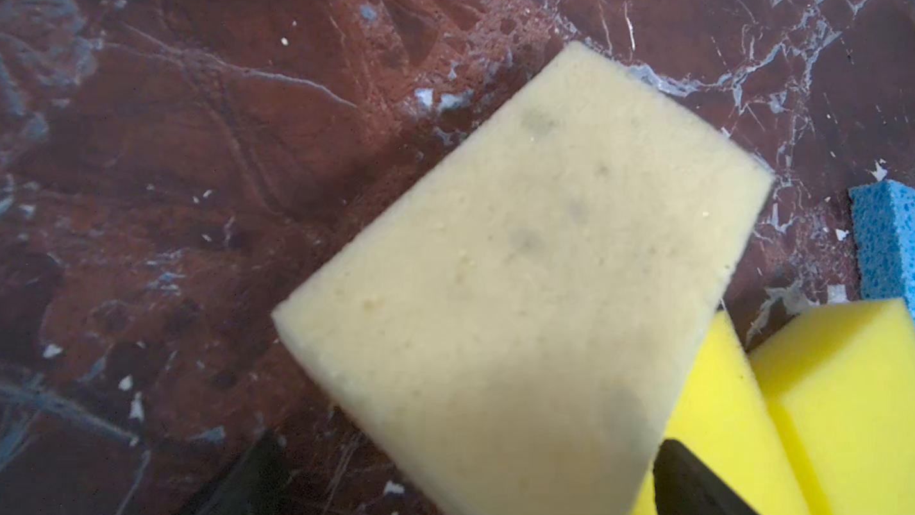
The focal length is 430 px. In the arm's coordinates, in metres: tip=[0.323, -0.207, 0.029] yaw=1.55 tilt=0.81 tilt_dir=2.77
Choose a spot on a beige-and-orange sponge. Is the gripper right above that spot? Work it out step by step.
Beige-and-orange sponge: pixel (523, 289)
Where the gripper would land: (460, 469)
Offset right in the image ≈ 0.010 m
Offset up in the image ≈ 0.035 m
Image right, in the arm's axes = (cos(yaw), sin(yaw)) = (cos(1.55), sin(1.55)) = (0.021, 1.000)
Image up, in the arm's axes = (-sin(yaw), cos(yaw)) = (-1.000, 0.021)
Move = offset right × image right + offset up × image up = 0.010 × (0.021, 1.000) + 0.035 × (-1.000, 0.021) = (-0.035, 0.011) m
Target = tip + move = (0.323, -0.207) + (-0.035, 0.011) = (0.288, -0.196) m
Length of the move = √((-0.035)² + 0.011²) = 0.037 m
Lined up (within 0.02 m)? 0.037 ≥ 0.02, so no
